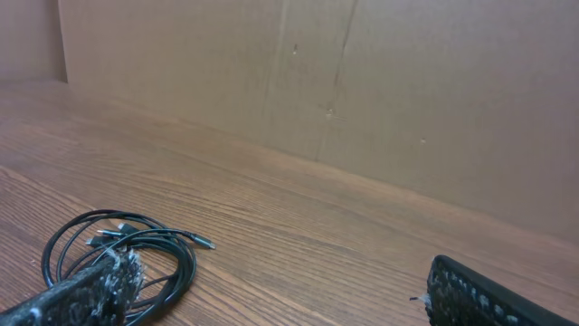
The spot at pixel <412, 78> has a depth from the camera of 54 centimeters.
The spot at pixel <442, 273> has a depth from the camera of 9 centimeters.
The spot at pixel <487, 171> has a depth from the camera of 54 centimeters.
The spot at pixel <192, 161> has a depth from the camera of 56 centimeters.
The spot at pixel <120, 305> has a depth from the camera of 8 centimeters.
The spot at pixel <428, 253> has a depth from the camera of 43 centimeters.
